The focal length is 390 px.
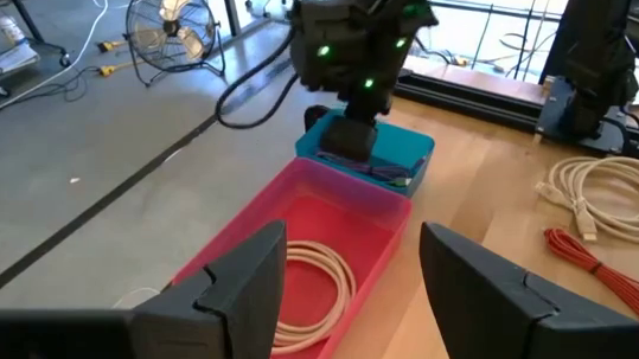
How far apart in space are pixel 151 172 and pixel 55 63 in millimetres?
1779

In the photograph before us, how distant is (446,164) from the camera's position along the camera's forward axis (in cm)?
63.8

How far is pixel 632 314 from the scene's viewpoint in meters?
0.439

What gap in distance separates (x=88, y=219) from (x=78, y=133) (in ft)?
2.607

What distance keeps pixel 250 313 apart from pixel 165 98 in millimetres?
2686

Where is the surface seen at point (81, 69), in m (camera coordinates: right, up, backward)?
(-1.819, 0.840, -2.868)

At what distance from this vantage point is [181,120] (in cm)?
231.6

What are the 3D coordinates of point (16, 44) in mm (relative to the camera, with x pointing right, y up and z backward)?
(-2267, 1008, -2793)

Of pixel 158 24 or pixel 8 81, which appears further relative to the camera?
pixel 8 81

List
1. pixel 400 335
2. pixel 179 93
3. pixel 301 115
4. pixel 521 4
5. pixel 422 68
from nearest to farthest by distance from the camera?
pixel 400 335, pixel 422 68, pixel 301 115, pixel 179 93, pixel 521 4

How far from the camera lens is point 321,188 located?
58.8 cm

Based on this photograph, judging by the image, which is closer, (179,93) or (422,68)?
(422,68)

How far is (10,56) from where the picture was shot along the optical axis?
271.9 centimetres

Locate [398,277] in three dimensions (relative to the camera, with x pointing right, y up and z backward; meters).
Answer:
(0.100, -0.125, -0.489)

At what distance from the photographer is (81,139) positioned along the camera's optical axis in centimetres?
222.8

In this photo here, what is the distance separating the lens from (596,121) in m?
0.610

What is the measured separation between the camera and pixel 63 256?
5.260 feet

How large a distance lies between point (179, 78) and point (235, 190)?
4.246 feet

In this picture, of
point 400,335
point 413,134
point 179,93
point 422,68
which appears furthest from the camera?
point 179,93

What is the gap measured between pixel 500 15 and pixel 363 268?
10.646ft

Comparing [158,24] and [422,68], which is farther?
[158,24]

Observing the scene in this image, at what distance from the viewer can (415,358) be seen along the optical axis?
16.44 inches

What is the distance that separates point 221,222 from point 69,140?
124.7cm
